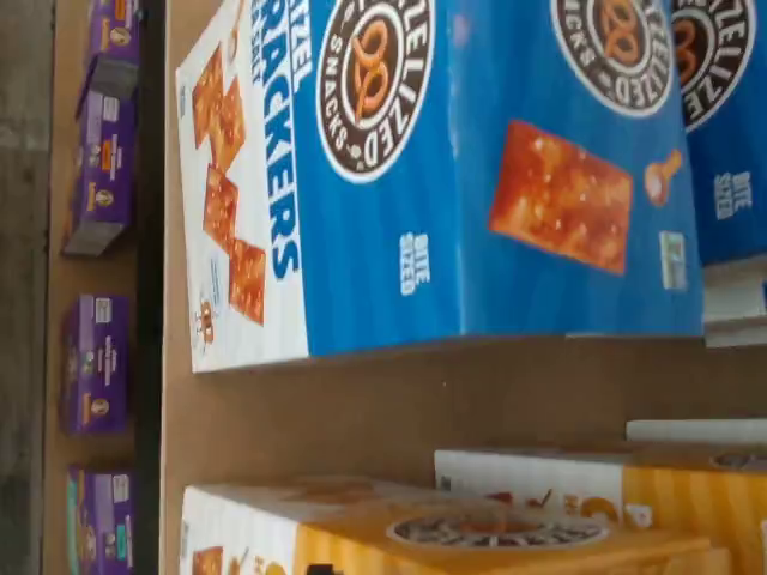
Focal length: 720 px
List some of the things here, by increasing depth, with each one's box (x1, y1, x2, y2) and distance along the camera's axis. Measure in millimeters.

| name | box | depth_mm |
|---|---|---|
| blue cracker box | [176, 0, 702, 371] | 183 |
| yellow cracker box | [180, 478, 730, 575] | 191 |
| yellow cracker box | [435, 443, 767, 575] | 226 |
| blue cracker box | [672, 0, 767, 265] | 228 |
| purple box | [67, 466, 134, 575] | 714 |
| purple box | [60, 295, 128, 434] | 732 |
| purple box | [62, 91, 135, 256] | 752 |
| purple box | [83, 0, 140, 99] | 779 |

